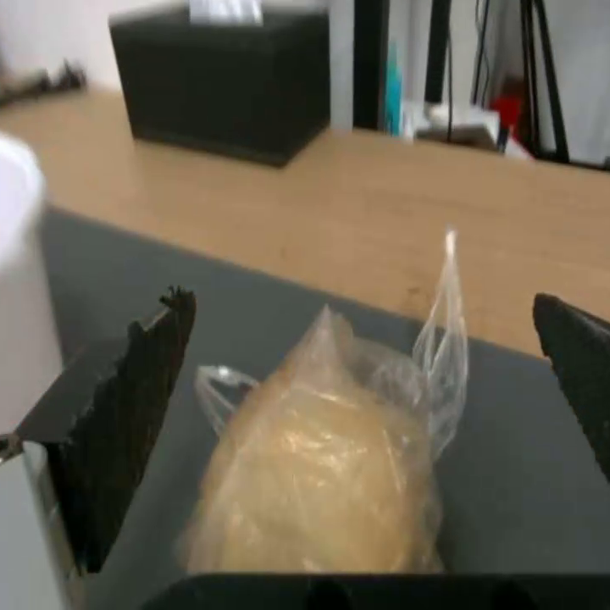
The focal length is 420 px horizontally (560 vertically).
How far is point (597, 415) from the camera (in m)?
0.10
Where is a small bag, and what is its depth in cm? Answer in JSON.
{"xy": [317, 484], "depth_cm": 12.7}
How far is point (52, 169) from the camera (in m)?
0.44
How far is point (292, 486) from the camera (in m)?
0.13
